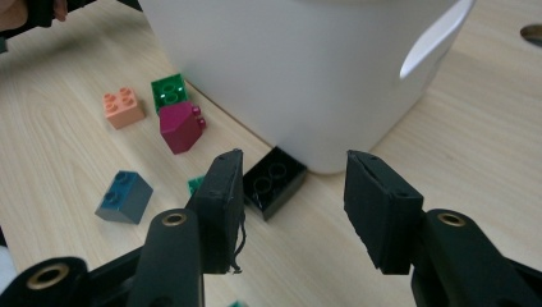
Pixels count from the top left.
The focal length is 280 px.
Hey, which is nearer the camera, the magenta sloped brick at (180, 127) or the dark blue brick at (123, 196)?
the dark blue brick

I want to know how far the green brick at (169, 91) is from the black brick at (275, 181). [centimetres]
14.7 cm

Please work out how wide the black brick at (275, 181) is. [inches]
1.8 in

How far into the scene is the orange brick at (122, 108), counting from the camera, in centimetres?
26.9 cm

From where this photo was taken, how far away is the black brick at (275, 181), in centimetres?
20.6 cm

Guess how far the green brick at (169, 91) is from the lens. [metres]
0.272 m

